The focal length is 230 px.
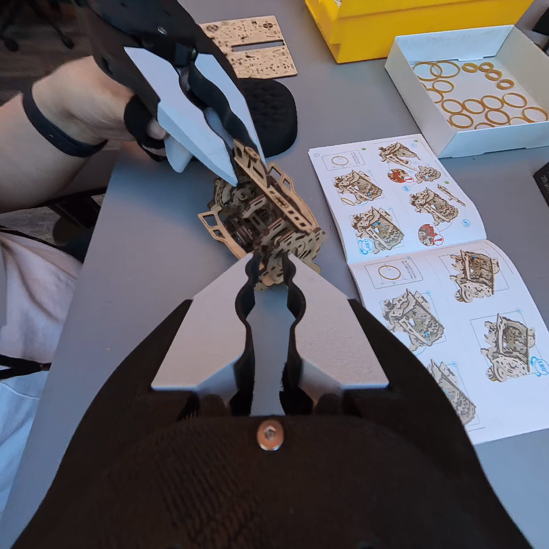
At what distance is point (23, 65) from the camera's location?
1555 mm

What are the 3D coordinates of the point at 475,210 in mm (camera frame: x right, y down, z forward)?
(201, -64, 230)

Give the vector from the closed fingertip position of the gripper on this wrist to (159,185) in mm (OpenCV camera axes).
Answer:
(-127, -87, 105)

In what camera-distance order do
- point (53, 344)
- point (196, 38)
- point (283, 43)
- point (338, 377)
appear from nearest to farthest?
point (338, 377) → point (196, 38) → point (53, 344) → point (283, 43)

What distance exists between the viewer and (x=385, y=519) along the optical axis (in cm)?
3.9

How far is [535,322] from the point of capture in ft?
0.628

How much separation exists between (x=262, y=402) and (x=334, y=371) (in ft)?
0.436

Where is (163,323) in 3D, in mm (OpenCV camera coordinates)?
(-41, 18, 84)

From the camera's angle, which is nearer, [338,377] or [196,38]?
[338,377]

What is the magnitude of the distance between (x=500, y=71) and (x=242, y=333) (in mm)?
517

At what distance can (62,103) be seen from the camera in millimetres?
196

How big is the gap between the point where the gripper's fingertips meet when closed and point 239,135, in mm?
102

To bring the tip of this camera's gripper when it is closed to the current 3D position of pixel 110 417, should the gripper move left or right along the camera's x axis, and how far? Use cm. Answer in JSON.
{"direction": "left", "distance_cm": 3.9}

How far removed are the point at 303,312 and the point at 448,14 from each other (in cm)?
47.7

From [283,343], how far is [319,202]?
0.499 ft

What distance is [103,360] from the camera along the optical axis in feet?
0.623

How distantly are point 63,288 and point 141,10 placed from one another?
26.0 centimetres

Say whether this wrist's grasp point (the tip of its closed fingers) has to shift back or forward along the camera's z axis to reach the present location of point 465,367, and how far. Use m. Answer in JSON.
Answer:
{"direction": "forward", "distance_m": 0.029}

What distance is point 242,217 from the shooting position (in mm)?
172

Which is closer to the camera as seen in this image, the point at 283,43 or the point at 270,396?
the point at 270,396

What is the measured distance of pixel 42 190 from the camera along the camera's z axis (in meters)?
0.282

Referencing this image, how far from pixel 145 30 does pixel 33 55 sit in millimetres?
2541

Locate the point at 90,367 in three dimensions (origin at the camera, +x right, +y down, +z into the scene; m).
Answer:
(-0.150, 0.076, 0.188)

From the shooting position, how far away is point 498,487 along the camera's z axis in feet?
0.510

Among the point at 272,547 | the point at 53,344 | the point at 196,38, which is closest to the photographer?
the point at 272,547

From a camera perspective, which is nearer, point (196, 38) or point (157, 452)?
point (157, 452)

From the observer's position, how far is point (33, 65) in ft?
5.090
